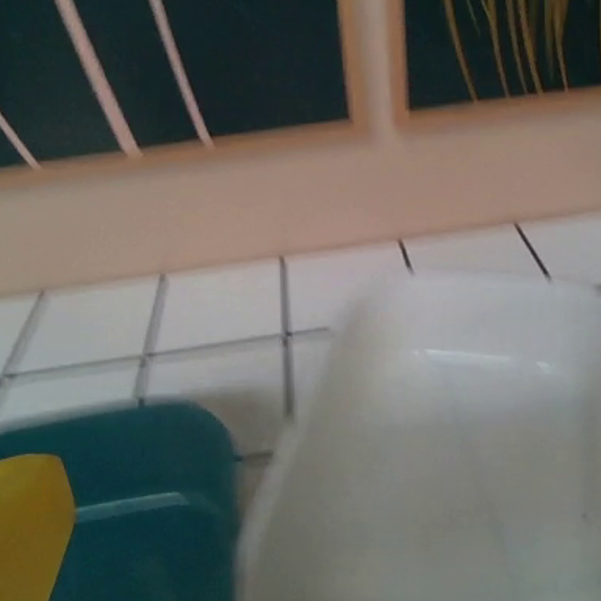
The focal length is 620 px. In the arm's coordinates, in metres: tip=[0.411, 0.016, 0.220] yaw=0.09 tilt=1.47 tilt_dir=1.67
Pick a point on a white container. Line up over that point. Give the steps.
White container: at (471, 475)
Going straight down, the gripper lands: below the image
Gap right in the image ≈ 0.040 m
Gap up in the image ≈ 0.160 m
Image right, in the arm's axes = (cos(yaw), sin(yaw)) = (cos(0.09), sin(0.09)) = (0.996, 0.090)
Image up, in the arm's axes = (-sin(yaw), cos(yaw)) = (-0.090, 0.996)
Move = gap right × image right + gap up × image up = 0.040 × (0.996, 0.090) + 0.160 × (-0.090, 0.996) = (0.025, 0.163) m
Goal = tip + move = (0.411, 0.016) + (0.025, 0.163) = (0.436, 0.179) m
Length of the move = √(0.025² + 0.163²) = 0.165 m
Lined up already (within 0.02 m)? 0.165 ≥ 0.02, so no
